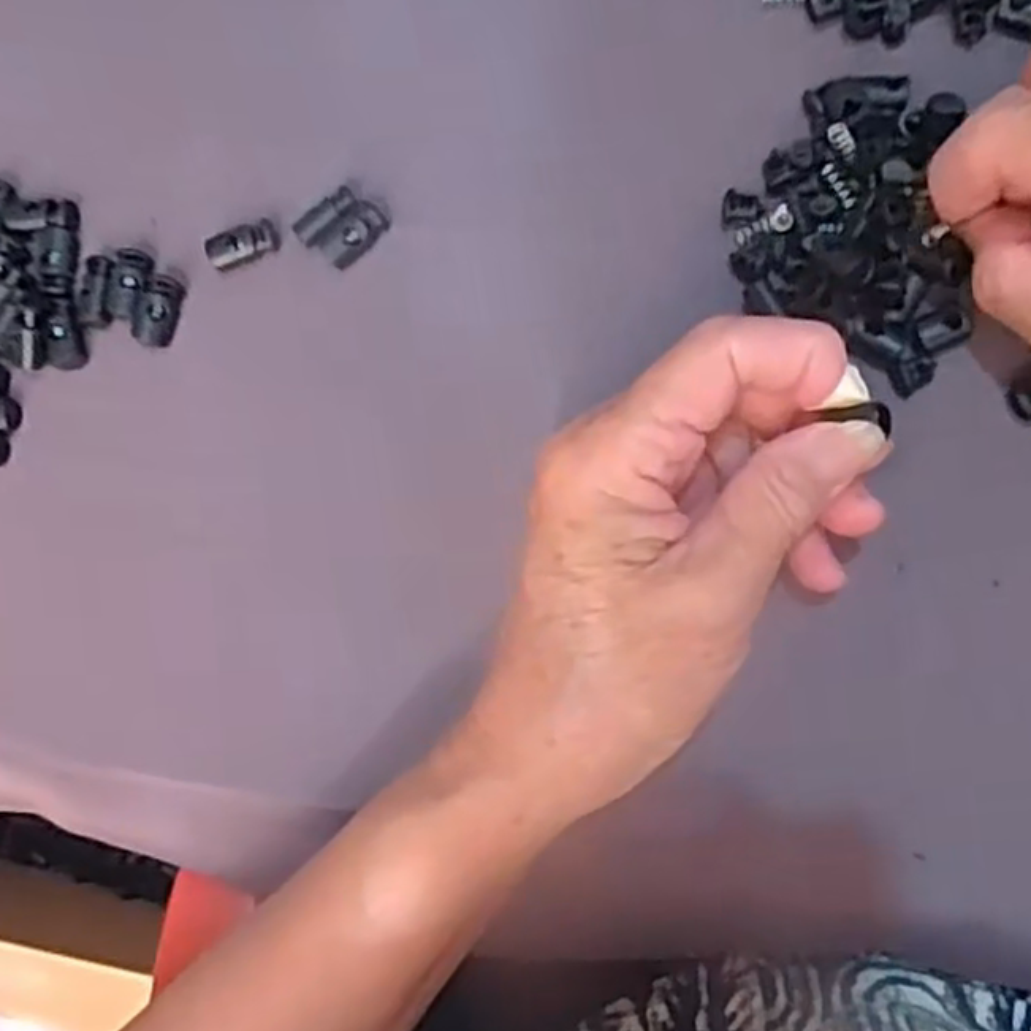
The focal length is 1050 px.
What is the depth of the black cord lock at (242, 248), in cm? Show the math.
Edges: (206, 258), (278, 230)
Actual span ≈ 2.3 cm
Span in pixels = √((278 − 206)² + (258 − 230)²) = 77 px
Distance = focal length × actual span / span in pixels = 1050 × 2.3 / 77 = 31.4 cm
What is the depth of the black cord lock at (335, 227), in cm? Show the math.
Edges: (380, 202), (328, 260)
Actual span ≈ 2.3 cm
Span in pixels = √((380 − 328)² + (260 − 202)²) = 78 px
Distance = focal length × actual span / span in pixels = 1050 × 2.3 / 78 = 31.0 cm
